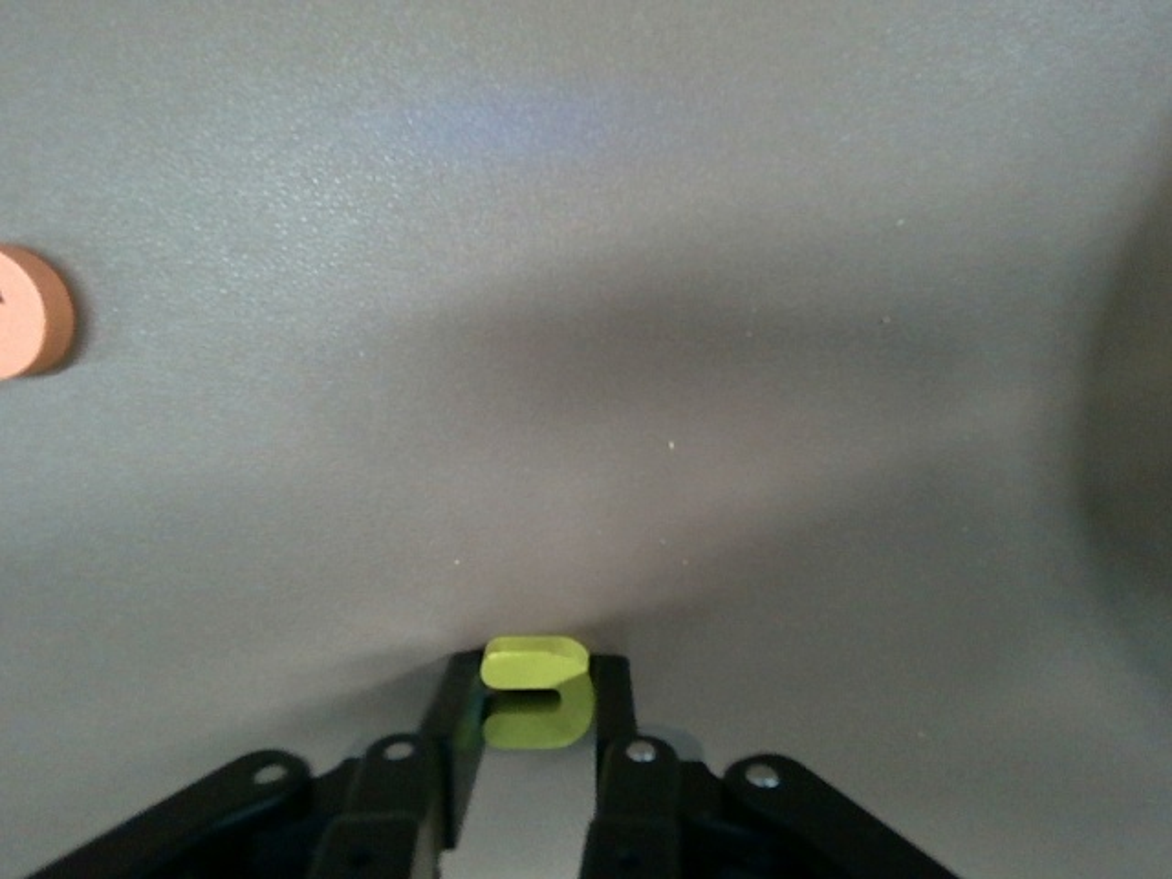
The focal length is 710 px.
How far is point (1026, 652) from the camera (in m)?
0.159
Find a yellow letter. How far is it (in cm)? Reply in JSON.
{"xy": [537, 696], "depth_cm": 15.5}
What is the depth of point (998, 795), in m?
0.167
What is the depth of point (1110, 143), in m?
0.136
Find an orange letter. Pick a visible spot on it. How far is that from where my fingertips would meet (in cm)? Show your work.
Where the fingertips would meet: at (544, 700), depth ≈ 16.4 cm
Orange letter: at (28, 312), depth ≈ 12.9 cm
Ahead = object depth - fingertip depth = 12.9 - 16.4 = -3.5 cm
Right of the fingertips ≈ -9.3 cm
Down from the fingertips ≈ -8.4 cm
Total distance = √(ahead² + right² + down²) = √((-3.5)² + (-9.3)² + (-8.4)²) = 13.0 cm
